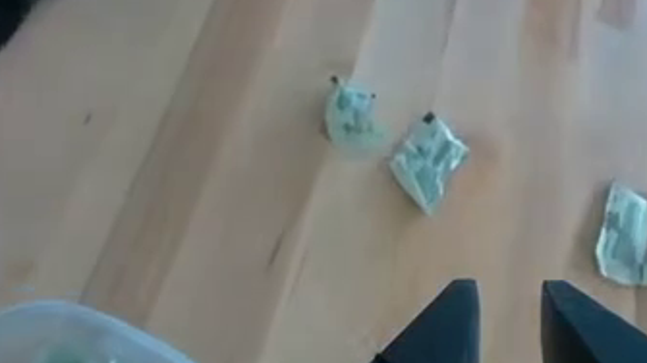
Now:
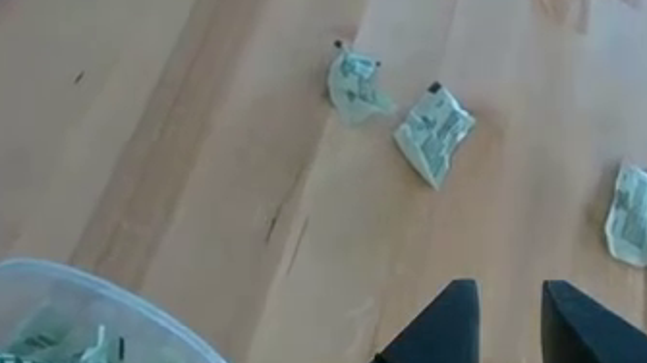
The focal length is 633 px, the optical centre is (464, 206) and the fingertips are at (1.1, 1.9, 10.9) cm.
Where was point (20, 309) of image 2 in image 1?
[36, 347]
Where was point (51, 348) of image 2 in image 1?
out of view
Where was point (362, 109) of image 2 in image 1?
[358, 141]
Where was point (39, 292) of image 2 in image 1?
[53, 330]
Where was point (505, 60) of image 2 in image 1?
[497, 88]
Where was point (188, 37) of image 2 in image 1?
[191, 76]
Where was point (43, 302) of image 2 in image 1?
[56, 339]
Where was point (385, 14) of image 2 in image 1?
[381, 46]
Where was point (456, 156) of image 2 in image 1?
[450, 184]
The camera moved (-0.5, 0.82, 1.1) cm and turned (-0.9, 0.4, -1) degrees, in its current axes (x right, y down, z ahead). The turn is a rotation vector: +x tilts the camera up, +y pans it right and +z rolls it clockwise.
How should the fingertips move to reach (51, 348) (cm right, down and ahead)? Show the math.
Same point in image 1: out of view, so can't triangulate
Depth ≈ 18.0 cm
Right of the camera ≈ -11.9 cm
Down from the camera ≈ 4.1 cm
From the fingertips = (right, down, depth) - fingertips = (-11.9, 4.1, 18.0) - (1.1, 1.9, 10.9) = (-13.0, 2.2, 7.1) cm
Between the fingers? no
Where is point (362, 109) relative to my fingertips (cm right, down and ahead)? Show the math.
Same point in image 1: (358, 141)
Lens distortion: small
Corrected for the turn = (358, 141) rotated by (0.9, -0.4, 1) degrees = (355, 129)
Shift in y = 129 - 109 = 20 px
Pixels from centre = 129 - 206 = -77 px
Depth = (focal length × move down - pixels from centre × move ahead) / shift = (633 × 0.82 - (-77) × 1.1) / 20 = (519.06 - (-84.7)) / 20 = 603.76 / 20 = 30.2 cm
Right of the camera = (x - centre x) × depth / focal length = (362 - 464) × 30.2 / 633 = -4.9 cm
Down from the camera = (y - centre y) × depth / focal length = (109 - 206) × 30.2 / 633 = -4.6 cm
From the fingertips = (right, down, depth) - fingertips = (-4.9, -4.6, 30.2) - (1.1, 1.9, 10.9) = (-6.0, -6.5, 19.3) cm
Between the fingers? no
